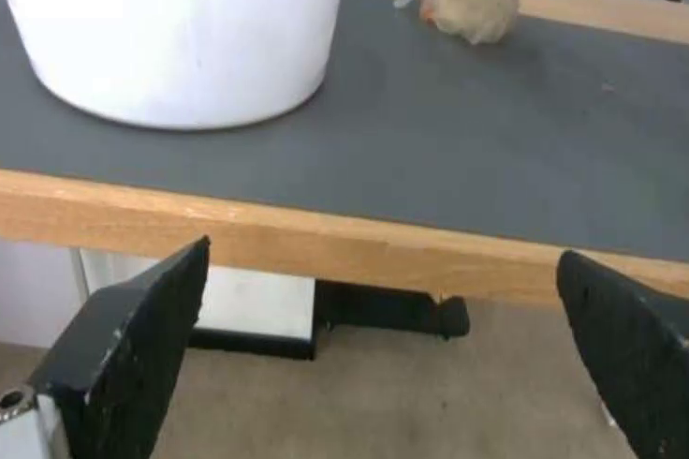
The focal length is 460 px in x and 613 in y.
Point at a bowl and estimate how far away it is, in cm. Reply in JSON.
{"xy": [170, 12], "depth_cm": 22.0}
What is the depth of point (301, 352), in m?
1.233
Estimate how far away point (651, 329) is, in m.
0.084
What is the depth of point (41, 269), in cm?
110.3
